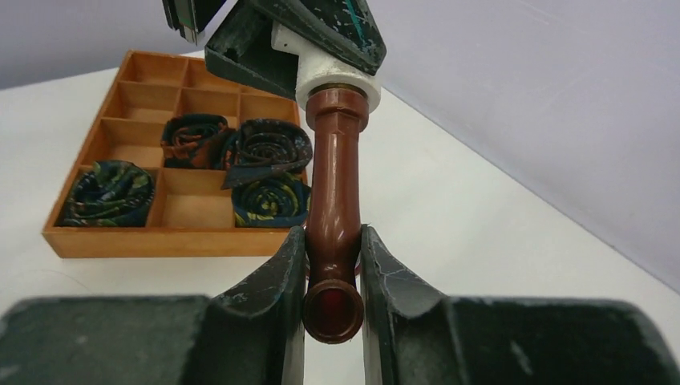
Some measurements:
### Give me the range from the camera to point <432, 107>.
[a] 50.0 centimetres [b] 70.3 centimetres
b

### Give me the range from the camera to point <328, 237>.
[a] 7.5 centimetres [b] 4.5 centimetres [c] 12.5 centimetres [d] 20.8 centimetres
c

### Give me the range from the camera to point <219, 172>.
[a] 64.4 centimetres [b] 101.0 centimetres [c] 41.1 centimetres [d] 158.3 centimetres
c

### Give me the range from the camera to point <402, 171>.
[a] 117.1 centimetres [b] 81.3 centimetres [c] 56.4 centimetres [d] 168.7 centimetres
c

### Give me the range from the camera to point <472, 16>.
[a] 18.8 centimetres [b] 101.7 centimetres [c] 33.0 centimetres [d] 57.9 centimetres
d

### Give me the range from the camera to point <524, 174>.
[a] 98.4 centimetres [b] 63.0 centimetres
b

